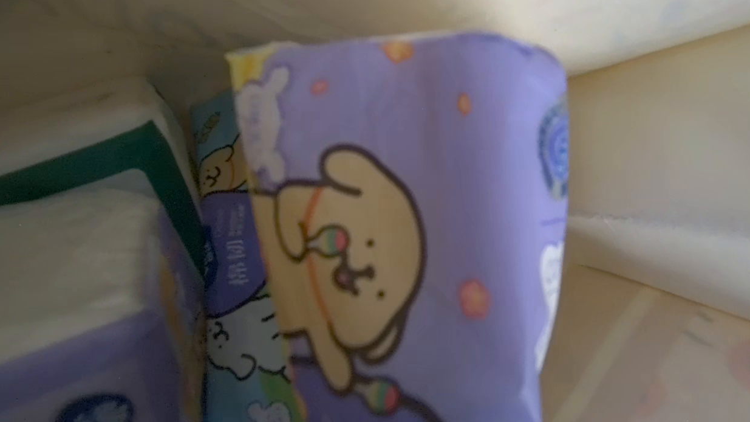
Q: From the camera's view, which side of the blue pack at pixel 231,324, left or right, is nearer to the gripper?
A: right
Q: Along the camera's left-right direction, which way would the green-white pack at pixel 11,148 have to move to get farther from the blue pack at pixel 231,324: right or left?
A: left
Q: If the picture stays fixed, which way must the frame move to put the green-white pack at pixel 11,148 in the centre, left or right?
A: left
